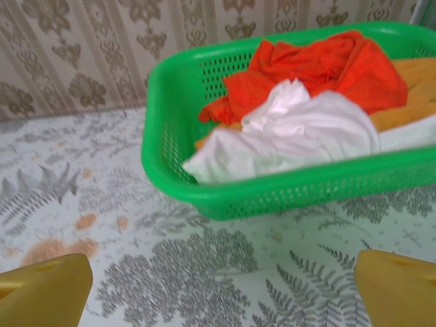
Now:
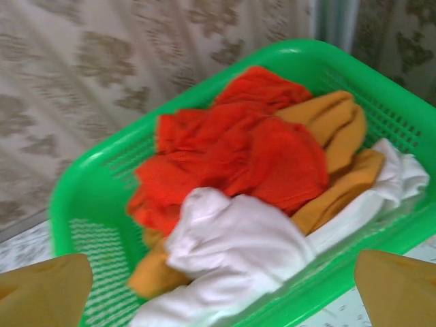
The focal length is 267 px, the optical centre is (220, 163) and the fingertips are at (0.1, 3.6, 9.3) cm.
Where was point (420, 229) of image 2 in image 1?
out of view
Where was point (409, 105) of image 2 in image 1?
out of view
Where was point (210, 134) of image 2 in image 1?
[304, 57]
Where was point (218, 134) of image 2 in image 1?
[313, 57]
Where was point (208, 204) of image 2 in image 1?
[295, 93]
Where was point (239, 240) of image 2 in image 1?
[318, 115]
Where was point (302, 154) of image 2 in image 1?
[390, 77]
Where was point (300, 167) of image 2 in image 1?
[386, 85]
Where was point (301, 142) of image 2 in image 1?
[392, 69]
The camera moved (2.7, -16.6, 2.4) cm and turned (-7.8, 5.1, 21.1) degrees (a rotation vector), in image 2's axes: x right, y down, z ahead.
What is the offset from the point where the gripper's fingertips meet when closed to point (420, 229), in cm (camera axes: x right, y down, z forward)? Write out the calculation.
In image 1: out of view, so can't triangulate
Depth by eye ~ 19.1 cm
Right of the camera ~ 14.6 cm
Down from the camera ~ 4.8 cm
From the fingertips = (right, down, depth) - fingertips = (14.6, 4.8, 19.1) - (0.1, 3.6, 9.3) = (14.5, 1.2, 9.8) cm
Would closing now pinch that exact spot? no
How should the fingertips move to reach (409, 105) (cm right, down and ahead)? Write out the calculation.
In image 1: out of view, so can't triangulate
Depth by eye ~ 24.4 cm
Right of the camera ~ 17.6 cm
Down from the camera ~ -5.3 cm
From the fingertips = (right, down, depth) - fingertips = (17.6, -5.3, 24.4) - (0.1, 3.6, 9.3) = (17.5, -8.9, 15.1) cm
Would closing now pinch that exact spot? no
